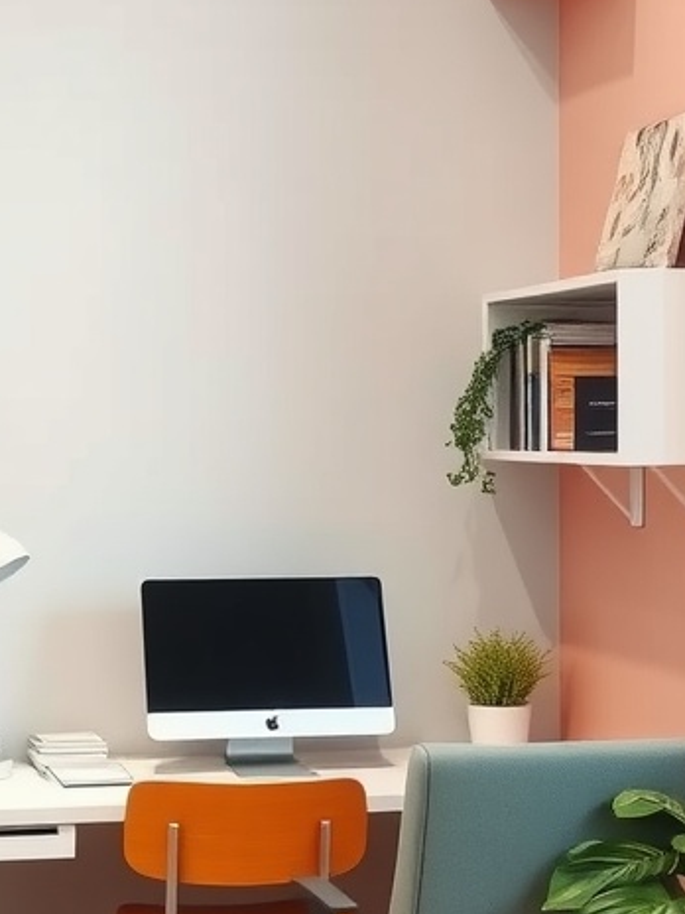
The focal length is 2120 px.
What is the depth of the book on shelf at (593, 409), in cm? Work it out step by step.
Endpoints: (596, 374), (595, 454)
Actual size ~ 15.3 cm
Size in pixels = sqrt((596 - 595)**2 + (454 - 374)**2) = 80 px
Distance from the camera = focal length * actual size / size in pixels = 2120 * 15.3 / 80 = 405.4 cm
